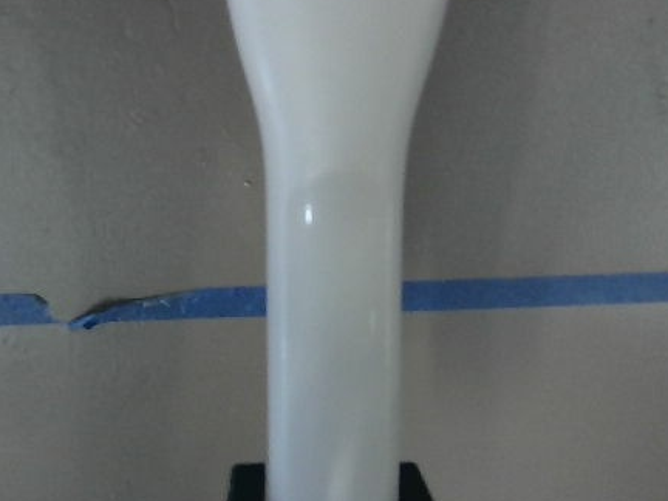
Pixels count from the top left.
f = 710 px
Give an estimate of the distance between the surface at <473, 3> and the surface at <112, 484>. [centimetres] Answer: 17.4 centimetres.
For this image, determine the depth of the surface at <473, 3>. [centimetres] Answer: 16.2 centimetres.
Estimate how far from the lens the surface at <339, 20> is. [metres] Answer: 0.110 metres.
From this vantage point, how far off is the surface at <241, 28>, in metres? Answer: 0.114 metres.
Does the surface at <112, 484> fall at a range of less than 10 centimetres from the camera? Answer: No.
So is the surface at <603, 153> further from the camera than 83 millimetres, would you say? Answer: Yes.
